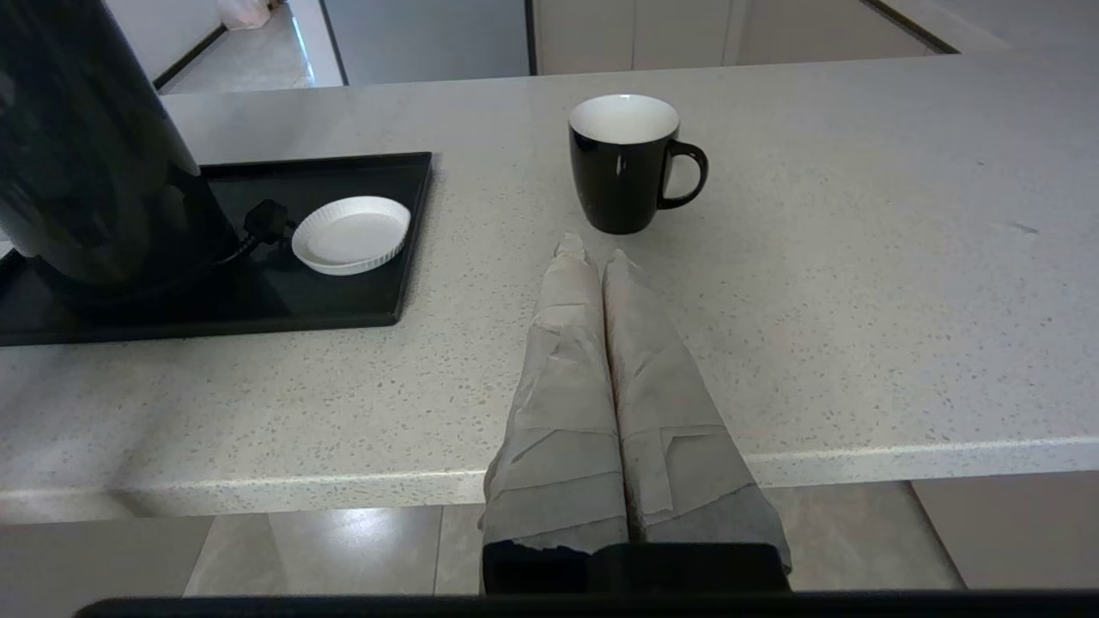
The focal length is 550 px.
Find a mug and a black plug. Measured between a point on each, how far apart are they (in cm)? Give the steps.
Mug: pixel (626, 162), depth ≈ 42.8 cm
Black plug: pixel (265, 220), depth ≈ 47.3 cm
Gap across the image ≈ 30.6 cm
Depth gap = 47.3 - 42.8 = 4.5 cm
Total distance = √(gap across the image² + depth gap²) = √(30.6² + 4.5²) = 30.9 cm
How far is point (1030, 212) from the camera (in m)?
0.493
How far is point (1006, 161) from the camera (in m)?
0.552
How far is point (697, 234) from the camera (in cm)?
47.5
